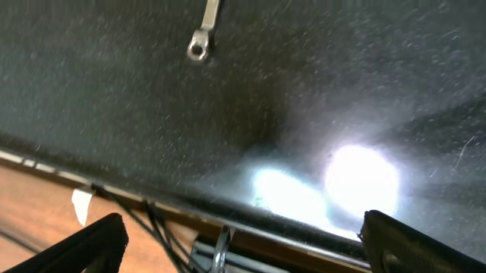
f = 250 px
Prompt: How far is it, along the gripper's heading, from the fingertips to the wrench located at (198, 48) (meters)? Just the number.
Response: 0.180

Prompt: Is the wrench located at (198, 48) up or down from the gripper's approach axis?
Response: up

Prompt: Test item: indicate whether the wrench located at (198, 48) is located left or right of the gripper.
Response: left

